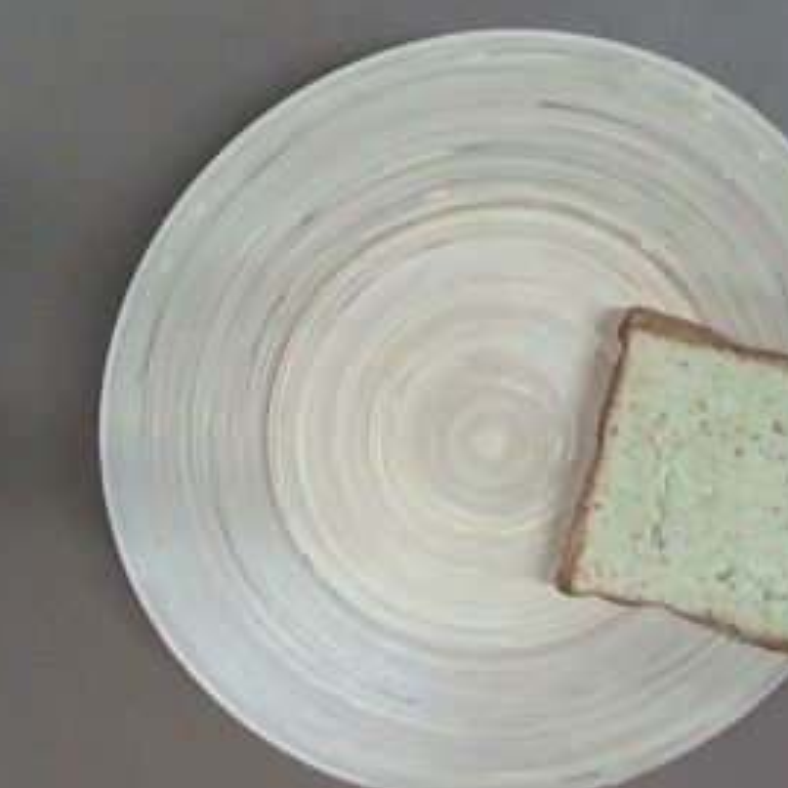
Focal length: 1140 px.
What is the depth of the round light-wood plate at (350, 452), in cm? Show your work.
True size ≈ 30.2 cm
Edge pixels: (353, 783), (614, 43)
Size in the image = √((614 - 353)² + (783 - 43)²) = 785 px
Depth = focal length · true size / size in the image = 1140 · 30.2 / 785 = 43.9 cm
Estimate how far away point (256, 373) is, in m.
0.43
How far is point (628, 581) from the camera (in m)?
0.45
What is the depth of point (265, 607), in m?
0.46
